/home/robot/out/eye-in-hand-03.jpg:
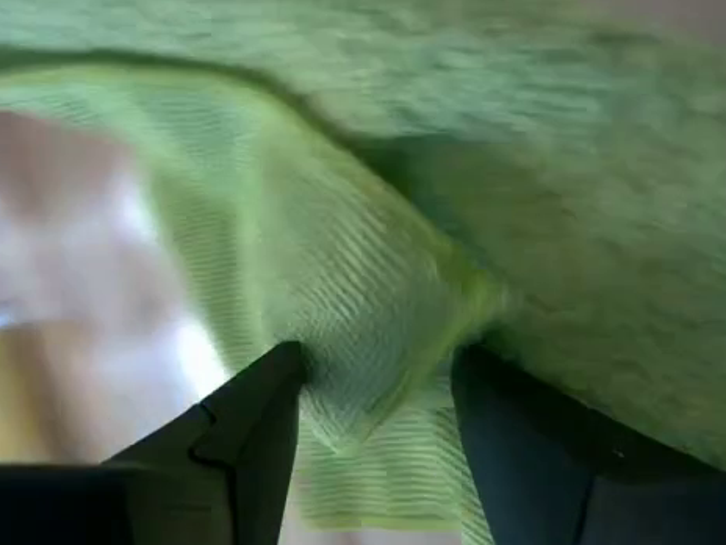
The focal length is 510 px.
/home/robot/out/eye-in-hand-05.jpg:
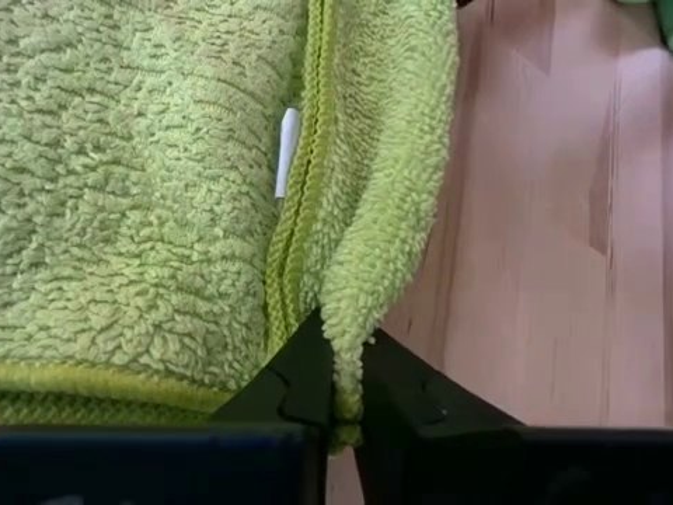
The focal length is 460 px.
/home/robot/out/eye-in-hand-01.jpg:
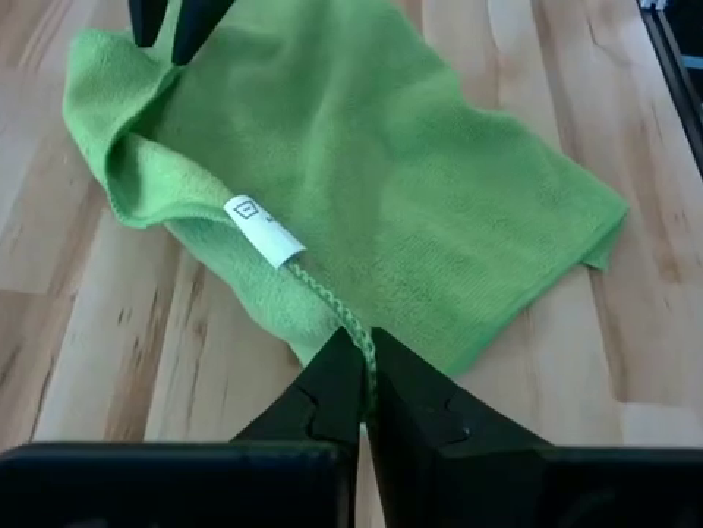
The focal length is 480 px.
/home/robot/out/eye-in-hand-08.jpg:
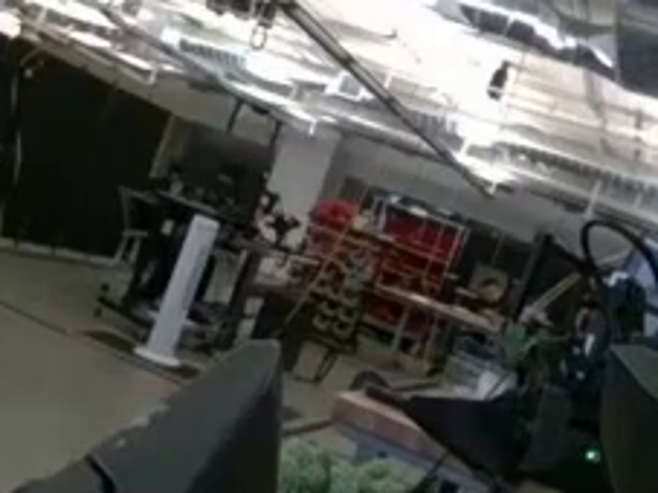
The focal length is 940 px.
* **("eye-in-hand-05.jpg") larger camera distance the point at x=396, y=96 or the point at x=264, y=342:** point at x=396, y=96
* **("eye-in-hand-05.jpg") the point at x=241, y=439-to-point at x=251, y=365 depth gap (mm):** 68
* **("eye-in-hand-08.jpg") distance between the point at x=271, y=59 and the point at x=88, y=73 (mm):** 943
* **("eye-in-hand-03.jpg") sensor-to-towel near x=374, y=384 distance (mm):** 104
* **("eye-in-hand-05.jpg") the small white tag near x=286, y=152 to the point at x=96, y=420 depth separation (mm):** 29
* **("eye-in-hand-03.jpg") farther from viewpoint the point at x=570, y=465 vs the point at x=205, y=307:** point at x=205, y=307
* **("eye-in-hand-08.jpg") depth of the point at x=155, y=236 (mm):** 4852
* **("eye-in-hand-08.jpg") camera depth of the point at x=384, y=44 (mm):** 4847
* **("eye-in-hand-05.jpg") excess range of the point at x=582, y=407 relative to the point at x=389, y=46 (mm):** 22
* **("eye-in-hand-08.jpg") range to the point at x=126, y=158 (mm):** 4954
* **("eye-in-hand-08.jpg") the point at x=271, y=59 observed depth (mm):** 4889
